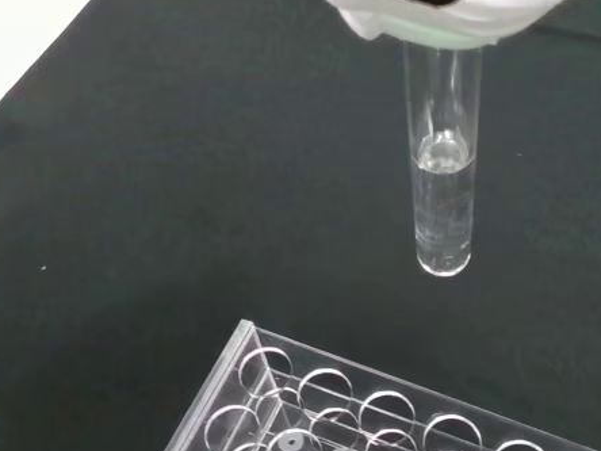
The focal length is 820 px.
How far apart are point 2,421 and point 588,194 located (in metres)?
0.304

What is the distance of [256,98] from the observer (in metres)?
0.492

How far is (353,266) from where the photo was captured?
1.355 ft

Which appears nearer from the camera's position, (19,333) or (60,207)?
(19,333)

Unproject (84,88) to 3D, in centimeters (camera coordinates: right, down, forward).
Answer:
(-13.0, -8.3, 51.4)

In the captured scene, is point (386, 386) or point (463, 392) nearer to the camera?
point (386, 386)

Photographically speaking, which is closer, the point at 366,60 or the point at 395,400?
the point at 395,400

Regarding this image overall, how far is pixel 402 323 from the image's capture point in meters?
0.390

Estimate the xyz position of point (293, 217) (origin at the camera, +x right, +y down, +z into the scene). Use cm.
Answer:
(-0.4, -0.4, 43.6)

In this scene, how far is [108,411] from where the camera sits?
38.3 centimetres

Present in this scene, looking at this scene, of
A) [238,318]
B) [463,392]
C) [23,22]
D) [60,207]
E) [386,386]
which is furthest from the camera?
[23,22]

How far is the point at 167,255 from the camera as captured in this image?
0.432m

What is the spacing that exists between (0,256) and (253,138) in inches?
5.80

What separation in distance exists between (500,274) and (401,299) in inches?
1.99

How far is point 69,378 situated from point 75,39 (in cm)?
24.2

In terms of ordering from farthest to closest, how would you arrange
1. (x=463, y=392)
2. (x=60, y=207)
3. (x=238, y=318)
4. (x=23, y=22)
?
(x=23, y=22)
(x=60, y=207)
(x=238, y=318)
(x=463, y=392)

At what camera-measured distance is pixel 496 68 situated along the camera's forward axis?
0.484 meters

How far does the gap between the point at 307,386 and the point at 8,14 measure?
118.4 cm

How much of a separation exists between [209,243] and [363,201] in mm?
84

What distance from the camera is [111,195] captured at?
1.511 feet

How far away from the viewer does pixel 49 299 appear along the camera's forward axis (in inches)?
16.70

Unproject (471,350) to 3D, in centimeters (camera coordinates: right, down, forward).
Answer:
(7.9, 5.8, 37.7)

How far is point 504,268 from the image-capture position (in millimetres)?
401
